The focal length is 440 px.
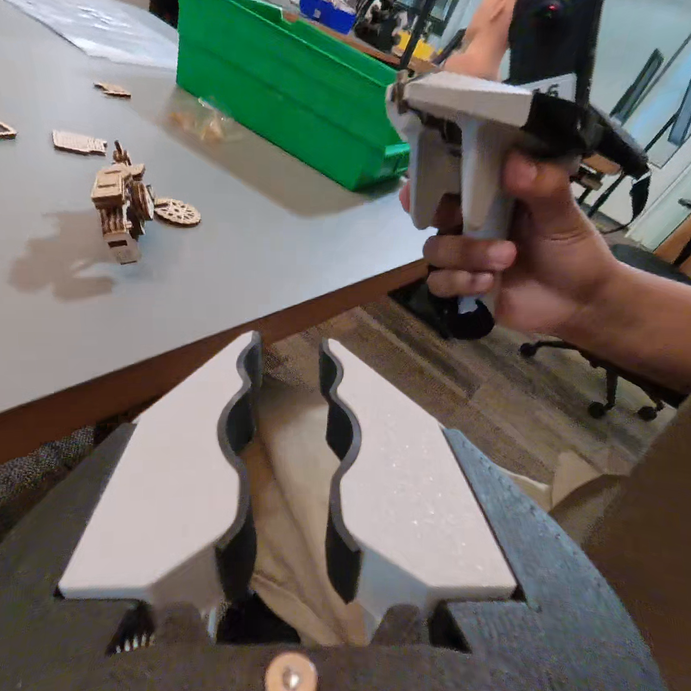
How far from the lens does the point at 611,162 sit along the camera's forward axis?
4.942 feet

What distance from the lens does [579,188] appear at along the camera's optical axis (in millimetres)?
3768

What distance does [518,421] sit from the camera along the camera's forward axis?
172.8 centimetres

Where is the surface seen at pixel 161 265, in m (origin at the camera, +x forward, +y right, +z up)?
(0.256, -0.112, 0.046)

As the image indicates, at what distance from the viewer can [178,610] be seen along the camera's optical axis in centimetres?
5.5

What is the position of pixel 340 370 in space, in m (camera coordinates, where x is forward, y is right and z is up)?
(0.117, -0.002, -0.007)

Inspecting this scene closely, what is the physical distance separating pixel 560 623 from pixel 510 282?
0.256 meters

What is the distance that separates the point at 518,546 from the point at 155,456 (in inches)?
2.62

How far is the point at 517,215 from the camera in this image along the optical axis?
0.902 feet

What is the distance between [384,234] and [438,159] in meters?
0.213

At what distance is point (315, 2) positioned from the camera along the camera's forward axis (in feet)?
9.108

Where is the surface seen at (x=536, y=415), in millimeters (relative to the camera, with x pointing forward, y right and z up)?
(1819, 742, -290)

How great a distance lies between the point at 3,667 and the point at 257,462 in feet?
0.829

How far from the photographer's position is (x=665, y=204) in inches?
210.02

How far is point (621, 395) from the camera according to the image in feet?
7.579

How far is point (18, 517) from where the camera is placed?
2.356 feet
